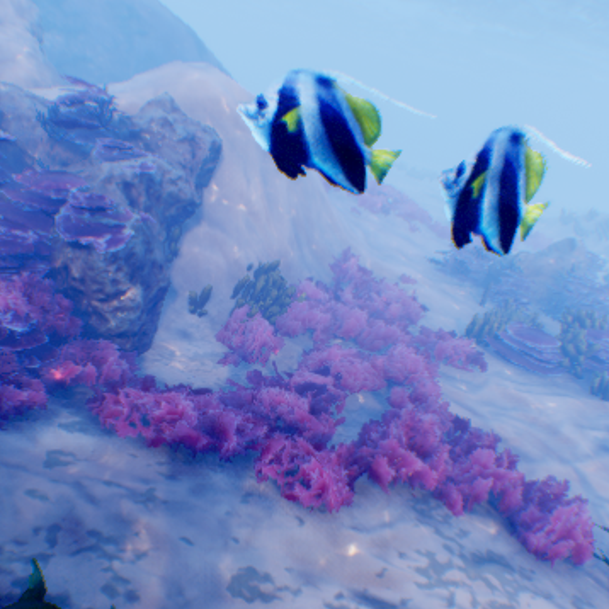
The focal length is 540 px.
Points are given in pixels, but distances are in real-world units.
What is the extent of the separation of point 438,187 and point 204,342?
34.2m

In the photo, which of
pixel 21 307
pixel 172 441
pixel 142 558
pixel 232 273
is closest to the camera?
pixel 142 558

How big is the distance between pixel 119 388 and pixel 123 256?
7.60ft

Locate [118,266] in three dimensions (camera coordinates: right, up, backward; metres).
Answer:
(-2.54, 0.48, -7.29)

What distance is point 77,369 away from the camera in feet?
21.5

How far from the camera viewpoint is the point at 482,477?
6.62 meters

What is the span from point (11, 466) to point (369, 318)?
27.5 feet

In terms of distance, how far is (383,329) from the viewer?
11170mm

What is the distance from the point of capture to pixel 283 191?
12.8m

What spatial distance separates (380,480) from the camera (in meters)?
5.91

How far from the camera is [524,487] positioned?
22.6 ft

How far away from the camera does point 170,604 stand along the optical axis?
3.55 meters

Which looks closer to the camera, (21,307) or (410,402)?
(21,307)

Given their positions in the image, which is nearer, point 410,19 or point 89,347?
point 89,347

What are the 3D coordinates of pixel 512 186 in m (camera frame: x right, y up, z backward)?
(0.96, 0.53, -2.74)

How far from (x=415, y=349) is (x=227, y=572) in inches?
276

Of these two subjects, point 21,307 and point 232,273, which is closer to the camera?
point 21,307

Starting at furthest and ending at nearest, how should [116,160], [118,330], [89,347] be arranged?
1. [116,160]
2. [118,330]
3. [89,347]

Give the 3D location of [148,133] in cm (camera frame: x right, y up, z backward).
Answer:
(-291, 308, -1026)

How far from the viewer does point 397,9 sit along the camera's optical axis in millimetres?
56457

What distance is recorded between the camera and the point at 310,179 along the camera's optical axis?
46.7 ft

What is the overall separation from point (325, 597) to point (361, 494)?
170 centimetres

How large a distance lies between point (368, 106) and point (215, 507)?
3.74 meters
